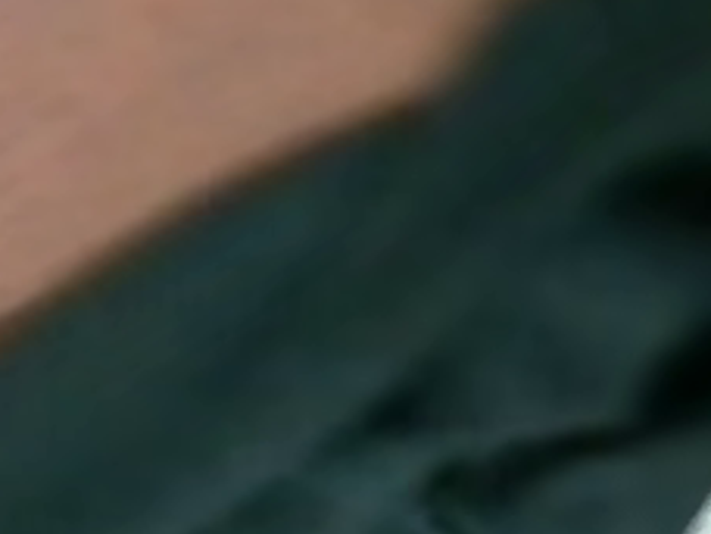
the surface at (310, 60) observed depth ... 23 centimeters
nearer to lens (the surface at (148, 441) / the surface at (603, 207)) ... The surface at (603, 207)
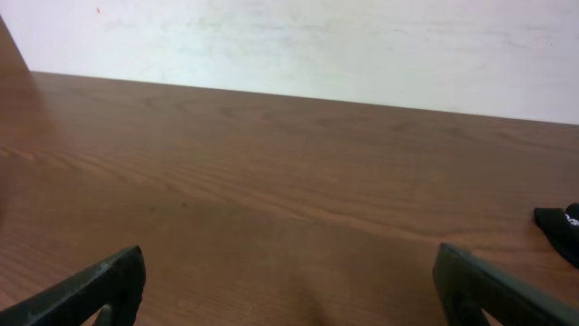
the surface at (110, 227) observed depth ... 34 centimeters
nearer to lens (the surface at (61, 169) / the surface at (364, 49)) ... The surface at (61, 169)
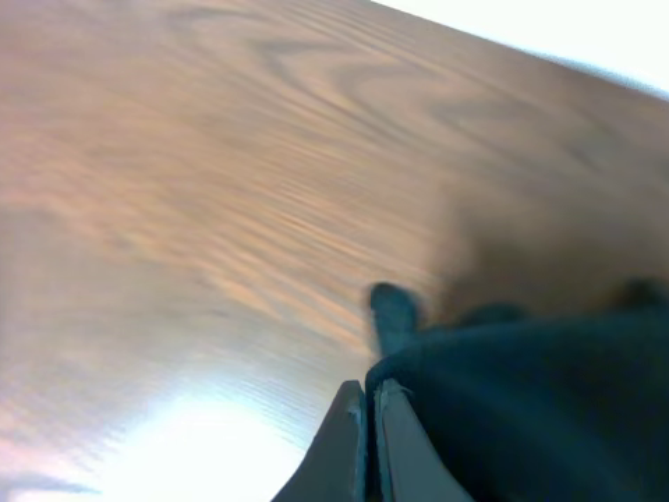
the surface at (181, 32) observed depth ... 50 centimeters
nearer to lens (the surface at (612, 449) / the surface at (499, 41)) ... The surface at (612, 449)
